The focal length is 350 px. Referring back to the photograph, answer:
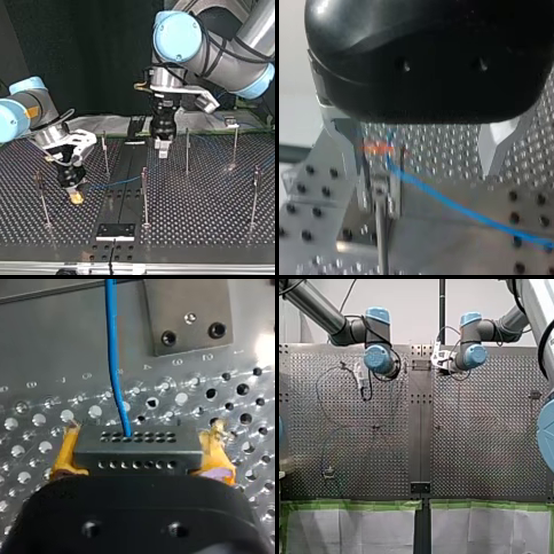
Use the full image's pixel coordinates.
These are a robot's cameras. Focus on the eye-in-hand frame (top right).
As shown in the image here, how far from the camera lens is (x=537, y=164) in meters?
0.448

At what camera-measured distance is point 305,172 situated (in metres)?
0.421

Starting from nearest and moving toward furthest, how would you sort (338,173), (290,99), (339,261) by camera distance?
(339,261) → (338,173) → (290,99)

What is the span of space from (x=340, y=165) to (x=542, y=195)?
24.1 cm

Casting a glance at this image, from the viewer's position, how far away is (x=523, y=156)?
45.9 cm

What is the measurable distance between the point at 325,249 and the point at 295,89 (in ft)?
5.157

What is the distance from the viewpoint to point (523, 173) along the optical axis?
1.425ft

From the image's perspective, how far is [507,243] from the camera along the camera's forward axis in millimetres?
358

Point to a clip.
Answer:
[379,186]

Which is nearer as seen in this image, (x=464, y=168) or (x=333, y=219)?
(x=333, y=219)

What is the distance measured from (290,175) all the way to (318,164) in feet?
0.141

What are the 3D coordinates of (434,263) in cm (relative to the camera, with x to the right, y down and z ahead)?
(1.7, 12.1, 33.7)

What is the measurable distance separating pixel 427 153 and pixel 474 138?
0.238 ft

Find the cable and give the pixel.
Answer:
(445, 201)

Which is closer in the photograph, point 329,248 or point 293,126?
point 329,248

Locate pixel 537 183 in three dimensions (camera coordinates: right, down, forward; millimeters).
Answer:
(142, 55, 422)

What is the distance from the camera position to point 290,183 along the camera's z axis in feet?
1.481

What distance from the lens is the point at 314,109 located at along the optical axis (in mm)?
1716

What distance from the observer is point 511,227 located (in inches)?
14.68
